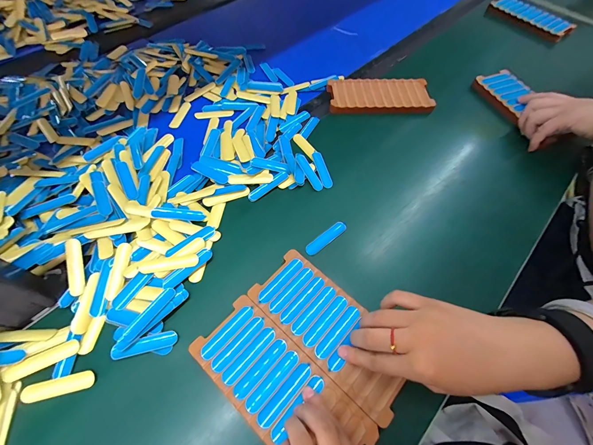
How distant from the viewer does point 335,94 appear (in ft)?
1.575

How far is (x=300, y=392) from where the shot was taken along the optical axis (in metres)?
0.256

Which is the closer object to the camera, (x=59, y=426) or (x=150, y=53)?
(x=59, y=426)

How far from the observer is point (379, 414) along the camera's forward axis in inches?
9.84

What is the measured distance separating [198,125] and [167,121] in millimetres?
53

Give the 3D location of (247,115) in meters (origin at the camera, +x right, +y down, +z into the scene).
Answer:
(-0.080, -0.177, 0.463)

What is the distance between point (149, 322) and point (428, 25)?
2.579ft

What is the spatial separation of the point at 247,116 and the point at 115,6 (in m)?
0.497

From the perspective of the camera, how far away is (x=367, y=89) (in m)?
0.489

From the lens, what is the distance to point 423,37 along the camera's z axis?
2.111 ft

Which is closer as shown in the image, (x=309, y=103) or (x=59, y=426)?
(x=59, y=426)

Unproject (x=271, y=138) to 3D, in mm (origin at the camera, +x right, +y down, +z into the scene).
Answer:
(-39, -131, 435)

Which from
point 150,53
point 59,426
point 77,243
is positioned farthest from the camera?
point 150,53

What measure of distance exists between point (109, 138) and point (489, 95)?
645 mm

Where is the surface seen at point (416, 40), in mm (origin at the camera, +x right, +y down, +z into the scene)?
(272, -412, 640)

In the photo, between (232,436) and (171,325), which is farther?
(171,325)

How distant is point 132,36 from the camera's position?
0.598 metres

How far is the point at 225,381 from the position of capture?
0.851 ft

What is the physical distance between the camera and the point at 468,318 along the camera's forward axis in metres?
0.228

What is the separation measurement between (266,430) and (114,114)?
487 millimetres

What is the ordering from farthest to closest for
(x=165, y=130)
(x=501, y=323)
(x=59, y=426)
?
(x=165, y=130), (x=59, y=426), (x=501, y=323)

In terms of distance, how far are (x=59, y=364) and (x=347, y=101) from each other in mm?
505

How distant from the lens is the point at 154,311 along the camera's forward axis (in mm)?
300
